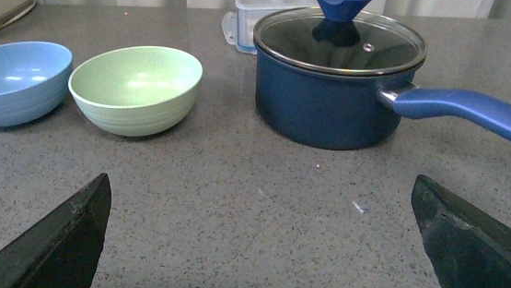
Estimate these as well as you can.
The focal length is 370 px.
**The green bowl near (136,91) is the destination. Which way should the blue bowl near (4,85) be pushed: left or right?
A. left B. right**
B.

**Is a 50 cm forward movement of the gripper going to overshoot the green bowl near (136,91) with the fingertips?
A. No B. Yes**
B.

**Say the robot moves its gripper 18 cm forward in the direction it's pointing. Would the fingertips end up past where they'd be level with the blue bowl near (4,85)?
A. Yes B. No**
B.

